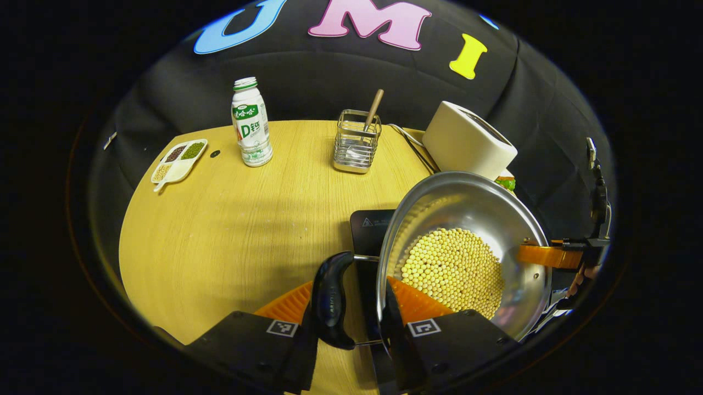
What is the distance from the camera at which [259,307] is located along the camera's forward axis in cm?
16.4

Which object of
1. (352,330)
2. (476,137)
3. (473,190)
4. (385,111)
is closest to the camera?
(352,330)

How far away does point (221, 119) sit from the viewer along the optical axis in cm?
40.7

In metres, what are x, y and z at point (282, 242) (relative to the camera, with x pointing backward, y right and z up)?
(-0.233, -0.098, -0.067)

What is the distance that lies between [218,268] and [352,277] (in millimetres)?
197

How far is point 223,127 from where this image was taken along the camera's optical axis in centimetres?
41.1

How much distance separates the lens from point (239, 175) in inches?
11.84

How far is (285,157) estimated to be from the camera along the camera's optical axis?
0.349 meters

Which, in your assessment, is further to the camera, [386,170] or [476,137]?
[386,170]

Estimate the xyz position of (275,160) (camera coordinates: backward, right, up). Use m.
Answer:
(-0.339, -0.159, 0.097)

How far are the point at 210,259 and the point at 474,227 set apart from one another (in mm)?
414

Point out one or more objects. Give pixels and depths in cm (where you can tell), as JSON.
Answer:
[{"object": "round wooden table", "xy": [236, 230], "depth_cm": 23.0}, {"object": "black side handle", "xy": [332, 299], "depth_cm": 9.4}, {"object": "black induction cooktop", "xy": [370, 225], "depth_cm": 20.2}, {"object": "white toaster", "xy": [467, 140], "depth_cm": 27.0}, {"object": "white bottle", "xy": [251, 123], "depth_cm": 23.7}, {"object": "wire basket", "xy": [357, 141]}]

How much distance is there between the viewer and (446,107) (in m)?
0.310

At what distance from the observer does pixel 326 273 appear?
4.36 inches

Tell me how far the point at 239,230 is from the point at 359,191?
21.9 centimetres

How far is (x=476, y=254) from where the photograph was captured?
0.661 feet

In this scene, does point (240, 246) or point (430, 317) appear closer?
point (430, 317)

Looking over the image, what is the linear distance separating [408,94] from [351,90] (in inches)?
7.90
